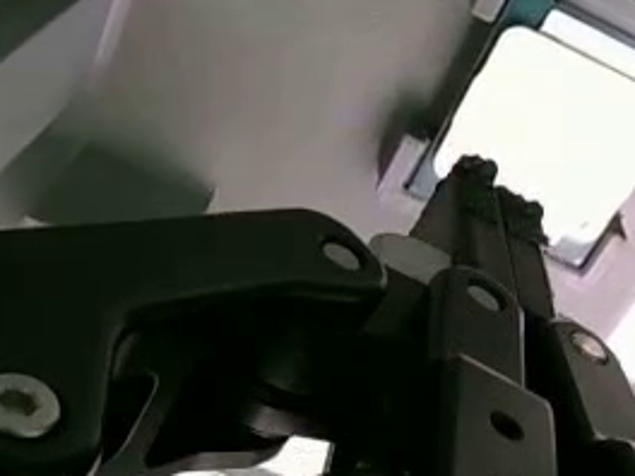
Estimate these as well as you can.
- Find which of the spot at column 345, row 80 and the spot at column 162, row 376 lies farther from the camera.
A) the spot at column 162, row 376
B) the spot at column 345, row 80
- B
- Tell me how far into the scene the spot at column 436, row 152 sits, measured from the camera.
A) 212 millimetres
B) 58 millimetres
C) 111 millimetres
D) 405 millimetres
- A
- Give the range difference of the spot at column 583, row 359 relative to the spot at column 111, row 263.
- 23 millimetres
- Measure the straight-line distance from the spot at column 162, row 376 to the spot at column 111, row 263.
A) 27 millimetres
B) 104 millimetres
C) 53 millimetres
D) 14 millimetres
- D
- what is distance of the spot at column 80, row 412 to the camera
A) 77 millimetres
B) 40 millimetres
C) 147 millimetres
- A
- how far is the spot at column 80, row 412 from the spot at column 345, row 80 in real life
A) 45 millimetres
B) 155 millimetres
C) 102 millimetres
D) 68 millimetres
- B
